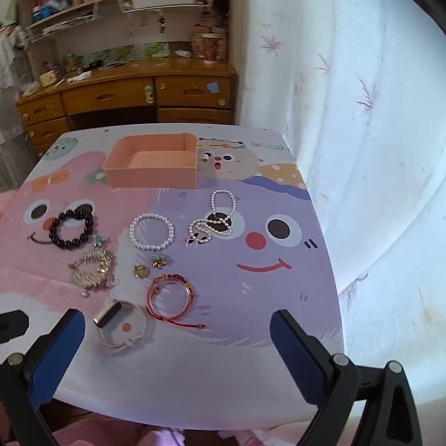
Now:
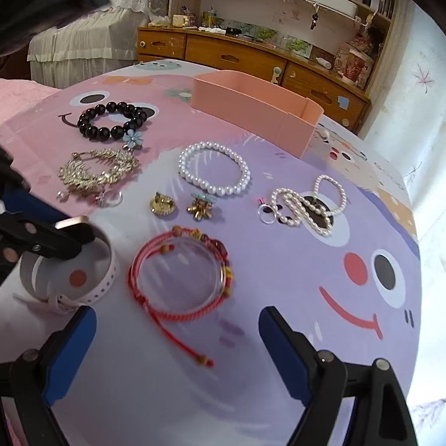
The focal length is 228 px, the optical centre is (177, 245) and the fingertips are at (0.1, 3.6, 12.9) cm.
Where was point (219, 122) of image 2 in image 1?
[135, 190]
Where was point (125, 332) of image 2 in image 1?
[163, 334]
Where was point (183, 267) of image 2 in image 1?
[168, 294]
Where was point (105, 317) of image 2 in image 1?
[151, 334]
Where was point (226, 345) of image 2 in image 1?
[205, 315]
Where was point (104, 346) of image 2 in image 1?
[159, 346]
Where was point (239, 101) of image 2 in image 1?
[141, 172]
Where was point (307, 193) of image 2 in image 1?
[209, 213]
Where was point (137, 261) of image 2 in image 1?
[148, 303]
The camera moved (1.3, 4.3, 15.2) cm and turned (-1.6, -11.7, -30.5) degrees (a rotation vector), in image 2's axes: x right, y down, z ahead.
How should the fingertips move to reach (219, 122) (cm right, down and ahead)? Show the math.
In image 1: (135, 190)
Lens distortion: too large to triangulate
Estimated depth ≈ 26.2 cm
Right of the camera ≈ 5.5 cm
Down from the camera ≈ -16.1 cm
Offset = (right, down, depth) - fingertips = (5.5, -16.1, 26.2) - (0.1, 3.6, 12.9) = (5.4, -19.7, 13.3) cm
Between the fingers? no
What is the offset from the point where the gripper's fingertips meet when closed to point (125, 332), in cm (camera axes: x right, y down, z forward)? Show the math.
In image 1: (163, 334)
Lens distortion: too large to triangulate
Estimated depth ≈ 12.4 cm
Right of the camera ≈ -3.1 cm
Down from the camera ≈ 5.1 cm
Offset = (right, down, depth) - fingertips = (-3.1, 5.1, 12.4) - (0.1, 3.6, 12.9) = (-3.2, 1.5, -0.5) cm
Between the fingers? maybe
